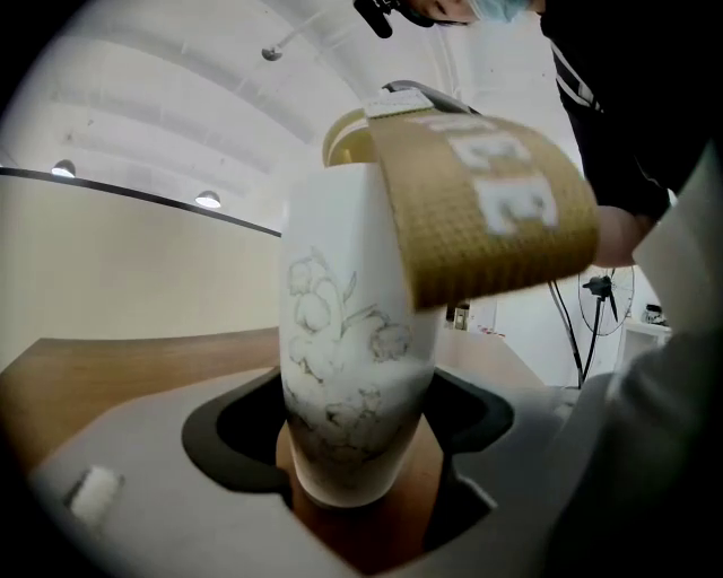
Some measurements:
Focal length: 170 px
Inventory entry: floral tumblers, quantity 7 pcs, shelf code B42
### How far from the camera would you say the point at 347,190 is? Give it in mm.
Estimated at 61 mm.

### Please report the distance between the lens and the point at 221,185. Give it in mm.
Close to 3082 mm.

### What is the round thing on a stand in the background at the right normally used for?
Blowing air to cool people

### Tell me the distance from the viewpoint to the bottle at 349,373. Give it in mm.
That's 65 mm.

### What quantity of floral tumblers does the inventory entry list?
The entry lists 7 pcs of floral tumblers.

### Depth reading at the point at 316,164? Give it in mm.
About 2716 mm.

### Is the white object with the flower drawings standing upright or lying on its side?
Standing upright

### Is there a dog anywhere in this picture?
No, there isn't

